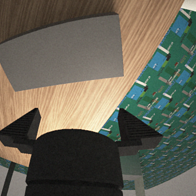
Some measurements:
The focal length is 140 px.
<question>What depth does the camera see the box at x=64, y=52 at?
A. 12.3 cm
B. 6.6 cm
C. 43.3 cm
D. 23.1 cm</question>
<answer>D</answer>
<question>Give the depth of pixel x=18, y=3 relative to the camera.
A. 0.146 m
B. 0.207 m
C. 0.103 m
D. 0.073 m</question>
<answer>B</answer>
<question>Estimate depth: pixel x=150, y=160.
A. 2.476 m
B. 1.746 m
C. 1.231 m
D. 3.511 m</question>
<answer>A</answer>
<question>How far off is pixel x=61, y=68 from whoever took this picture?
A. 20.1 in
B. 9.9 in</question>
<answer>B</answer>
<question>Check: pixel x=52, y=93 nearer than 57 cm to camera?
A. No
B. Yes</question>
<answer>B</answer>
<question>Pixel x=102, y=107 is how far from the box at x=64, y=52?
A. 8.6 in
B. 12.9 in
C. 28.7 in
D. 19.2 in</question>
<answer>A</answer>
